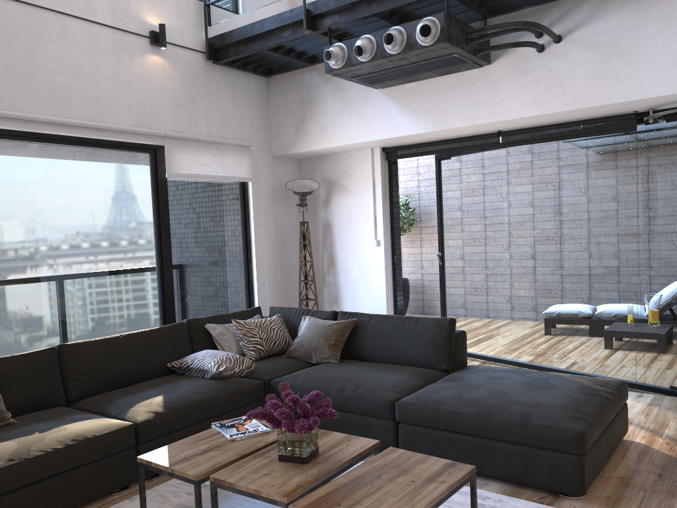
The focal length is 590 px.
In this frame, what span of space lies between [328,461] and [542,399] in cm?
128

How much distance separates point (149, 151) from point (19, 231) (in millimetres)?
1199

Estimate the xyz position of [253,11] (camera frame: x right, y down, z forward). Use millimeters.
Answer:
(-795, -2352, 5487)

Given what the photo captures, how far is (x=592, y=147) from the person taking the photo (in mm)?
4659

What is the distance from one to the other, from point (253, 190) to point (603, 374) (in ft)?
11.2

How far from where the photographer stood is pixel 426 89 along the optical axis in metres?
4.63

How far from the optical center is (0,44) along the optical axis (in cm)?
370

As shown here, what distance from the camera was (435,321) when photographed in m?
3.94

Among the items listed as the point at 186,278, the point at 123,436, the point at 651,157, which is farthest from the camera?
the point at 186,278

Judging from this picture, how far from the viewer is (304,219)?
19.7ft

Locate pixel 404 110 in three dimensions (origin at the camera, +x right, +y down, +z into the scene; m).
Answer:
(0.54, -1.24, 4.76)

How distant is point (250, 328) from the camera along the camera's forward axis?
433cm

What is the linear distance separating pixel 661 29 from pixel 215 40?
3.36 meters

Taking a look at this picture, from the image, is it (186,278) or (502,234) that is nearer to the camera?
(186,278)

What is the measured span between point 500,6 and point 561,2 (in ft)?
1.37

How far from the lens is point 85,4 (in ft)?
13.6

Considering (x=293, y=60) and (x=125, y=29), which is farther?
(x=293, y=60)

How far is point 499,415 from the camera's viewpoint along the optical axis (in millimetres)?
2927

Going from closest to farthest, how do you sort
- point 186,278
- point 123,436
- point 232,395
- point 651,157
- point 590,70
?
point 123,436
point 232,395
point 590,70
point 651,157
point 186,278

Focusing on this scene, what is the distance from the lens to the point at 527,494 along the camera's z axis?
2.81 meters

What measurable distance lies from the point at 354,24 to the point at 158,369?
9.46ft

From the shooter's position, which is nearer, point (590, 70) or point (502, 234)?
point (590, 70)

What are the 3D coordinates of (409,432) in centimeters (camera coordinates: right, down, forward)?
(39, 93, 322)
